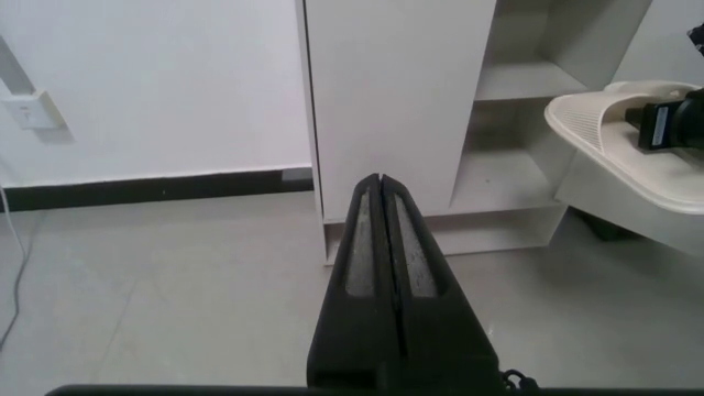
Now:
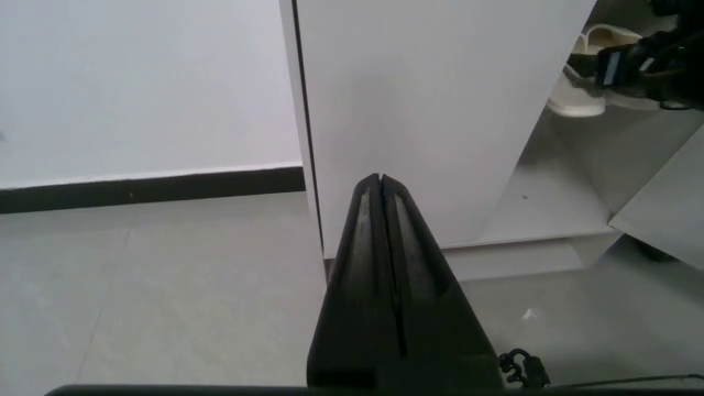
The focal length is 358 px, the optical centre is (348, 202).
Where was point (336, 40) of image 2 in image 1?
[334, 39]
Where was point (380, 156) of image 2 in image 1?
[365, 126]
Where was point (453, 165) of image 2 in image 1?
[419, 136]
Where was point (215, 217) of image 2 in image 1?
[233, 209]
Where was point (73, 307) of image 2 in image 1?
[114, 278]
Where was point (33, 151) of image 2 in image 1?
[92, 152]
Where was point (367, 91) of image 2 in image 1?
[355, 76]
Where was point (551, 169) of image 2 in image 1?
[507, 161]
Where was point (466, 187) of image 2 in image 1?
[431, 156]
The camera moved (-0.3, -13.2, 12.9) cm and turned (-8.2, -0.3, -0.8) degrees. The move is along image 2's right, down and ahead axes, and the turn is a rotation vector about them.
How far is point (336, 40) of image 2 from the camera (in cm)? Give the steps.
In image 1: (334, 39)
Lens distortion: small
Without the rotation = (334, 39) rotated by (8.2, 0.3, 0.8) degrees = (338, -28)
Shift in y = -28 - 40 = -68 px
Pixels from centre = -28 - 202 = -230 px
Depth = (focal length × move down - pixels from centre × move ahead) / shift = (358 × (-13.2) - (-230) × 12.9) / (-68) = (-4725.6 - (-2967)) / (-68) = -1758.6 / (-68) = 25.9 cm
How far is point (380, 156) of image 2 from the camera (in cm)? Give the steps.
In image 1: (365, 126)
Lens distortion: small
Without the rotation = (365, 126) rotated by (8.2, 0.3, 0.8) degrees = (369, 71)
Shift in y = 71 - 156 = -85 px
Pixels from centre = 71 - 202 = -131 px
Depth = (focal length × move down - pixels from centre × move ahead) / shift = (358 × (-13.2) - (-131) × 12.9) / (-85) = (-4725.6 - (-1689.9)) / (-85) = -3035.7 / (-85) = 35.7 cm
